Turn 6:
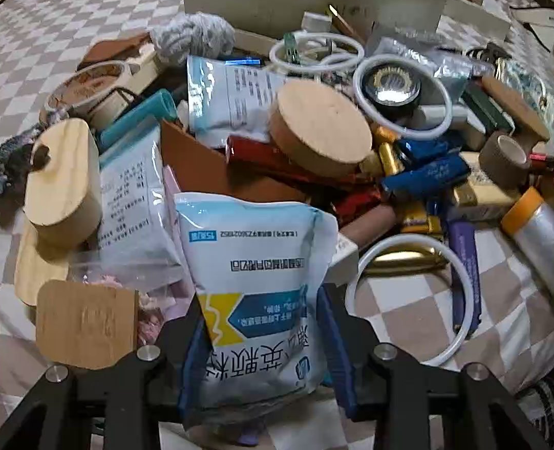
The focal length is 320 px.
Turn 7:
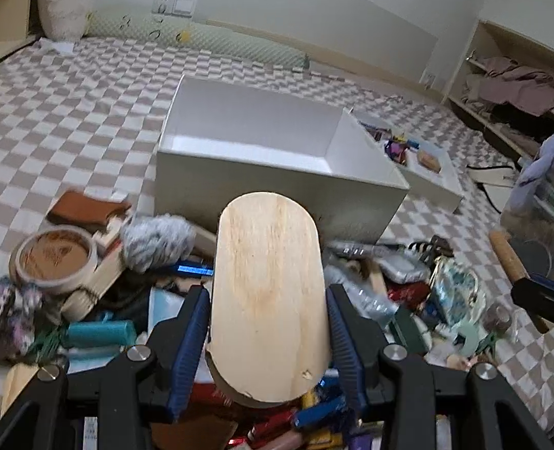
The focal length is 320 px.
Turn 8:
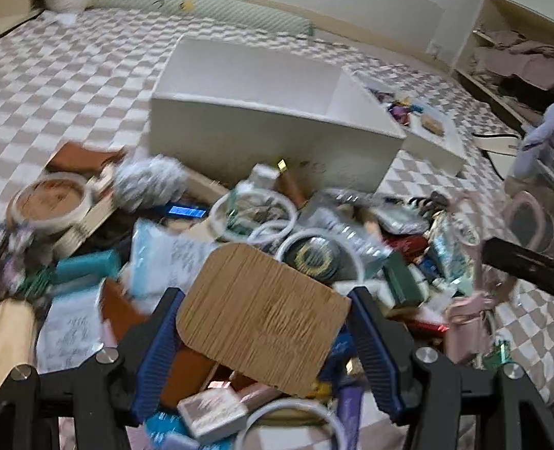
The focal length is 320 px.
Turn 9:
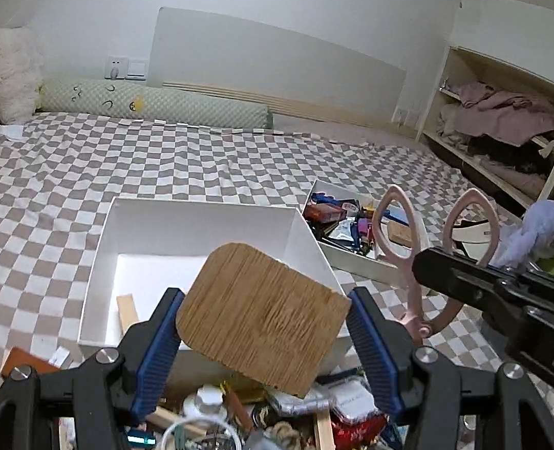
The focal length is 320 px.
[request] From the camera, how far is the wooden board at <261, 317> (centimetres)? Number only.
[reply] 10.4
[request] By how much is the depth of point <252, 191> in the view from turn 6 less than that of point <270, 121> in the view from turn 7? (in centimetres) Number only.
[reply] 38.1
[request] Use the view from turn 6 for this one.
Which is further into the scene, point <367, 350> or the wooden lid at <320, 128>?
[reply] wooden lid at <320, 128>
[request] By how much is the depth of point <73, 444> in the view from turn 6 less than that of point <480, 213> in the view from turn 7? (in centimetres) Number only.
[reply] 64.6
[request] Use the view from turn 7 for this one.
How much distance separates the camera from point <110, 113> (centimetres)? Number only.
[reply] 52.5
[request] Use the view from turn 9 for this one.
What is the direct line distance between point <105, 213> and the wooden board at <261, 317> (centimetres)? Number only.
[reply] 57.0
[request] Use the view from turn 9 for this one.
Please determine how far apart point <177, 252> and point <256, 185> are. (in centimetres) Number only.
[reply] 34.3
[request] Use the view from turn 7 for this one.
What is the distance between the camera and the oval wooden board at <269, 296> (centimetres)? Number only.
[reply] 10.8
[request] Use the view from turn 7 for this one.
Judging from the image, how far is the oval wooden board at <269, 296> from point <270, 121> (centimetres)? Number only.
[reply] 49.3
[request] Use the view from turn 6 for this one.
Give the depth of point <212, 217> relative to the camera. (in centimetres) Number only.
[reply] 10.5
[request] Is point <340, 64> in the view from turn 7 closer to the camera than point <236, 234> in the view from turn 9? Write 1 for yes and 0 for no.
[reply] 0
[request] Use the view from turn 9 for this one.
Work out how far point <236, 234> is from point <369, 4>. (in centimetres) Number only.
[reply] 120.6
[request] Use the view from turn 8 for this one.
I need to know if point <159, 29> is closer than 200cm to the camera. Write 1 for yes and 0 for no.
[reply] 1
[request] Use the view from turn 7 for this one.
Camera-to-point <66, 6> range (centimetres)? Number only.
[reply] 63.9
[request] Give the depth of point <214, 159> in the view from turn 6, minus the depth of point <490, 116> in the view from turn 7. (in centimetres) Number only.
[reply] -113.1
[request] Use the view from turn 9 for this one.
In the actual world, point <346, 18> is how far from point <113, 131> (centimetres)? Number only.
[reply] 102.3
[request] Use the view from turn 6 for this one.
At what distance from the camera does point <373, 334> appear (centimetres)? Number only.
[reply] 8.9
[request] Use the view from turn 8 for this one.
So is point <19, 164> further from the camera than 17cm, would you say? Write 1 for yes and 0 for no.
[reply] 1
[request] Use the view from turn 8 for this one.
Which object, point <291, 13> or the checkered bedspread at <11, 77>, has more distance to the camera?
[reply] point <291, 13>
